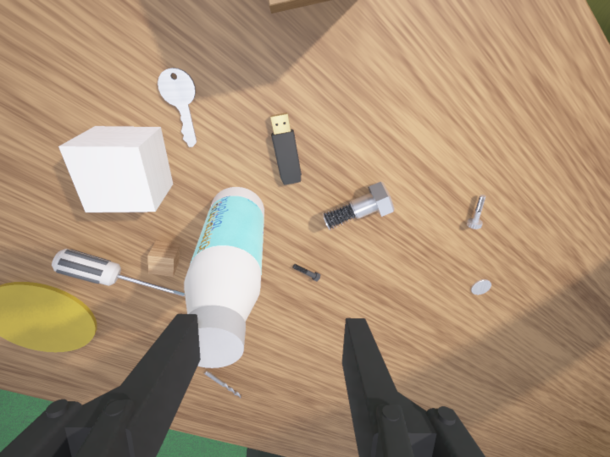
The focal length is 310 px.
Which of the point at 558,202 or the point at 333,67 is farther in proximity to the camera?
the point at 558,202

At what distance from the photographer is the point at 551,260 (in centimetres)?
31.1

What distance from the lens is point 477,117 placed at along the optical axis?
0.736 ft

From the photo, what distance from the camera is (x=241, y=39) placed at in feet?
0.610

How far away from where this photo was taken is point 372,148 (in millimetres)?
231

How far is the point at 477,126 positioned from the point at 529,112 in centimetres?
3.8

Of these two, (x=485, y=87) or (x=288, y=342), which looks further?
(x=288, y=342)

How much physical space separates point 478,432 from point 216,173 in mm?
607

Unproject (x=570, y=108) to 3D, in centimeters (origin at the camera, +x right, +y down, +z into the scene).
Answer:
(19.6, -8.8, 22.7)

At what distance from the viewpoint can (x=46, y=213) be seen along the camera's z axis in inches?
9.36

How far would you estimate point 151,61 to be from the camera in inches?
7.42

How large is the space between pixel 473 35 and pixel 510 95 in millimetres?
53

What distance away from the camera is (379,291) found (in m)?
0.316

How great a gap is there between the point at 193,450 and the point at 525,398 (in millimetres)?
2183

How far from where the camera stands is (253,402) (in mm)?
412

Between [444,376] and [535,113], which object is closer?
[535,113]

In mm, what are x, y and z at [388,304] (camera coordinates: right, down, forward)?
(89, 81, 327)
